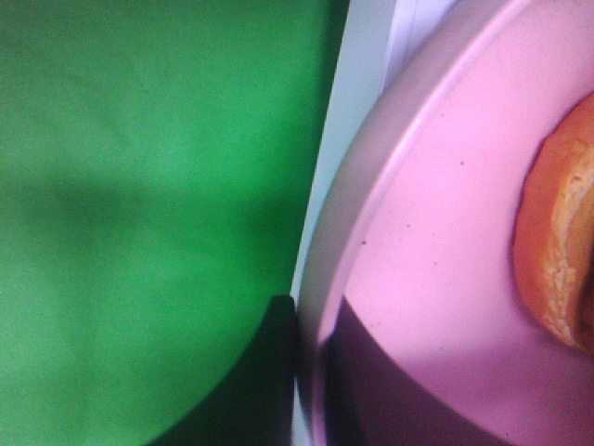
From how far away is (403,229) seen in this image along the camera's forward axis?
4.88 inches

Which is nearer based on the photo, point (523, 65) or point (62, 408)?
point (523, 65)

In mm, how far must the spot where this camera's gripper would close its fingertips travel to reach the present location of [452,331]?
54

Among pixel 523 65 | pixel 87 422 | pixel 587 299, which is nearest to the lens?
pixel 523 65

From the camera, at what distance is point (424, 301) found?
13.6 centimetres

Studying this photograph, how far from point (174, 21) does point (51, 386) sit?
0.134 metres

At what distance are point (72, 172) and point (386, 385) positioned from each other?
0.409ft

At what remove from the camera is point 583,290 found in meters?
0.142

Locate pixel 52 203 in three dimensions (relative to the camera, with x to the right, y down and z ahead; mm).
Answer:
(-80, -1, 153)

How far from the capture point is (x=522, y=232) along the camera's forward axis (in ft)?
0.472

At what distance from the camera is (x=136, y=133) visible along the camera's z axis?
16.2 cm

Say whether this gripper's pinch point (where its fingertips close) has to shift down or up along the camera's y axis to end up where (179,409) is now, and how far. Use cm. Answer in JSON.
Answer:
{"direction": "down", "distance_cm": 5.2}

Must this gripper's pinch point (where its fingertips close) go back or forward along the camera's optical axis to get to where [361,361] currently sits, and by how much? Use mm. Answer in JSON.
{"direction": "back", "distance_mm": 35}

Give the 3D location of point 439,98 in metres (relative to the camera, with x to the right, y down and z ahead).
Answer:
(0.024, -0.019, 0.080)

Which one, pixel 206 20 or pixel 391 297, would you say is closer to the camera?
pixel 391 297

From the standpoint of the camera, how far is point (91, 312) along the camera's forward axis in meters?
0.167

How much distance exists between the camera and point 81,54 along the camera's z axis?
148 mm

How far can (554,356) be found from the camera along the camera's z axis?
0.164m

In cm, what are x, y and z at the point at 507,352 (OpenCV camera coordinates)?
(7.0, 4.9, 15.7)

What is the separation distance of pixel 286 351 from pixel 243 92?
0.115 m

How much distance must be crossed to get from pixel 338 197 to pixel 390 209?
1.20 inches

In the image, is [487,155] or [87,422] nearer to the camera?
[487,155]

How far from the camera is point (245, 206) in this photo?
0.187 meters

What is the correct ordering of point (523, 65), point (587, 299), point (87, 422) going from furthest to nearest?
1. point (87, 422)
2. point (587, 299)
3. point (523, 65)

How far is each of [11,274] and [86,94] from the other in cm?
6.3

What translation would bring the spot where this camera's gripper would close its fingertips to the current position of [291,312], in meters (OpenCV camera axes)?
(-0.001, -0.008, -0.017)
